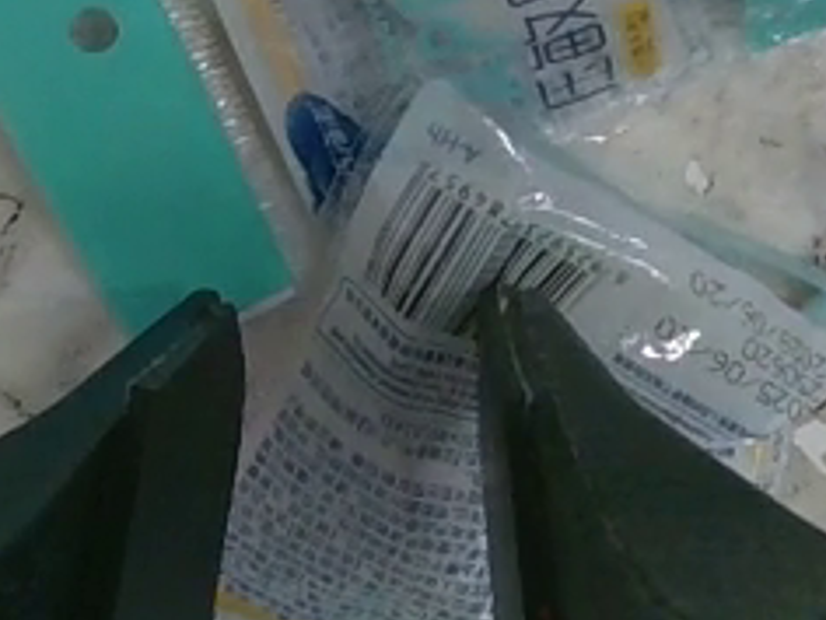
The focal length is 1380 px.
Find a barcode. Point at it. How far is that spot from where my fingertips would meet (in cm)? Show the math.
Where the fingertips would meet: at (355, 319), depth ~ 14.9 cm
Barcode: at (453, 243), depth ~ 13.7 cm
Ahead = object depth - fingertip depth = 13.7 - 14.9 = -1.2 cm
Right of the fingertips ~ 1.0 cm
Down from the fingertips ~ -0.9 cm
Straight-line distance = sqrt(ahead**2 + right**2 + down**2) = sqrt((-1.2)**2 + 1.0**2 + (-0.9)**2) = 1.8 cm
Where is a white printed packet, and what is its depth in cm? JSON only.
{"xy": [358, 516], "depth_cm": 14.6}
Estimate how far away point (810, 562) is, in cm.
7.6
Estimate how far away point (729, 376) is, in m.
0.146
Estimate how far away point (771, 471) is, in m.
0.182
